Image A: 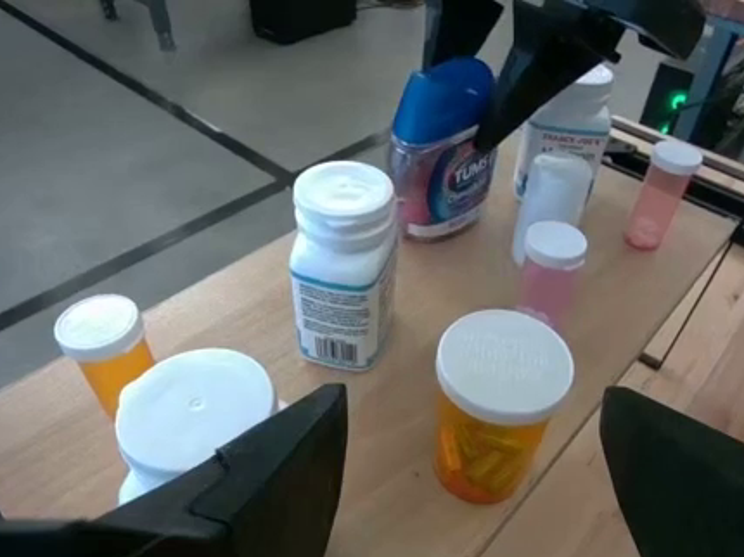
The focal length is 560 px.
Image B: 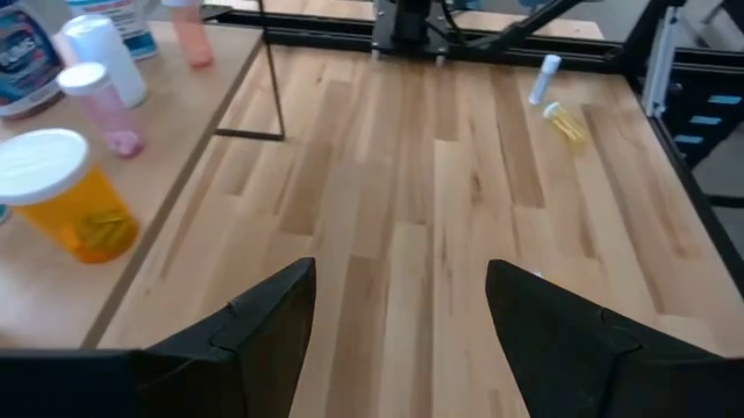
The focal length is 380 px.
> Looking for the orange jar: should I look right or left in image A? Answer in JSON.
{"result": "right"}
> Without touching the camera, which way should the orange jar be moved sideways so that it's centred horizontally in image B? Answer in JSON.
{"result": "right"}
